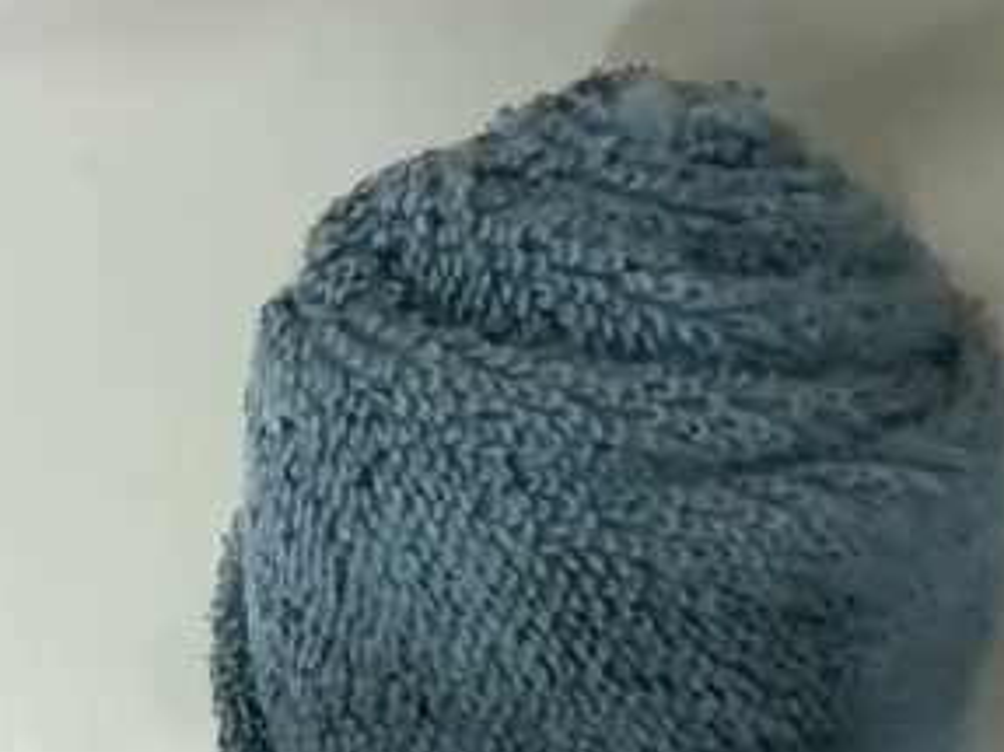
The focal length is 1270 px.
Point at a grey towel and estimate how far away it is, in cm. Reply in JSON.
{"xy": [624, 662], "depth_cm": 9.1}
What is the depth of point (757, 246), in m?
0.09
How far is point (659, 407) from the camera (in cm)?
8.9
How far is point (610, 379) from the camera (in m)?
0.09
